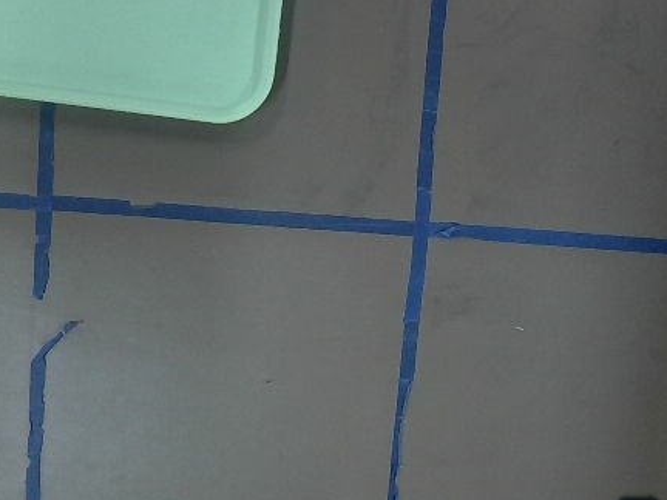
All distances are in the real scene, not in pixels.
The distance of pixel (474, 332) from pixel (111, 42) is about 0.299 m.
The segment joining pixel (36, 307) and pixel (436, 141) has a length of 0.282 m.
The real-world distance between pixel (391, 324) and pixel (82, 397) is approximately 0.210 m.
Pixel (111, 42) is at a depth of 0.452 m.
Pixel (474, 332) lies at roughly 0.477 m from the camera.
Pixel (396, 23) sits 0.458 m from the camera.
